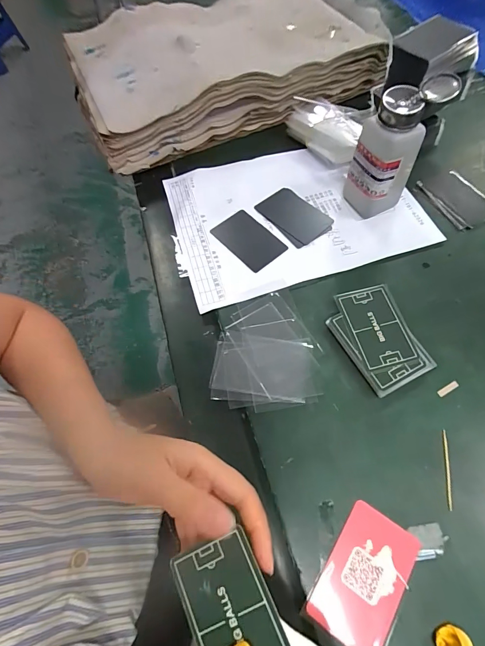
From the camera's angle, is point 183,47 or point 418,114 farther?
point 183,47

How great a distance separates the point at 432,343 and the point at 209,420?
0.229 meters

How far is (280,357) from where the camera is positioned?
33.5 centimetres

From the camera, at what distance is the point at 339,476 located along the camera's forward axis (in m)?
0.287

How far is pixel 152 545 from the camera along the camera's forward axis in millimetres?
315

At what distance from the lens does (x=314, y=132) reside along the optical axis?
1.443 ft

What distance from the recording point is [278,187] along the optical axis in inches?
17.03

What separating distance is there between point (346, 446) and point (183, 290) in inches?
8.97

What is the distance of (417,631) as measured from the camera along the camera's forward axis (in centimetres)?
24.0

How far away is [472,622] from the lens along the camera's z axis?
239 mm

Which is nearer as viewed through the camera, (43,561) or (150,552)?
(43,561)

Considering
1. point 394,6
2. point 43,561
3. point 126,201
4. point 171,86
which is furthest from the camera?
point 126,201

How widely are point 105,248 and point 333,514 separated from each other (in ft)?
4.476

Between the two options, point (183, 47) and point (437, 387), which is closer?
point (437, 387)

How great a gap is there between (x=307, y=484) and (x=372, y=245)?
0.859ft

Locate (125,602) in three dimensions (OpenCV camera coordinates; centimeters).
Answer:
(-9.1, 21.8, 27.9)

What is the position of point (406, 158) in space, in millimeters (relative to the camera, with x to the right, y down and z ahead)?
(170, -170, 341)

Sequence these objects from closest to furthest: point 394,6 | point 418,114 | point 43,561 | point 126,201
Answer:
point 43,561, point 418,114, point 394,6, point 126,201

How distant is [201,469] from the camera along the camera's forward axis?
0.232 m

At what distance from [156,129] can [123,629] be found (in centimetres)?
50.0

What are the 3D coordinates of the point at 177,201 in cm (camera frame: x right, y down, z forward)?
(-8.0, -15.4, 43.2)

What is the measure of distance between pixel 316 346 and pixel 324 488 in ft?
0.412

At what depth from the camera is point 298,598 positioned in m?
0.256
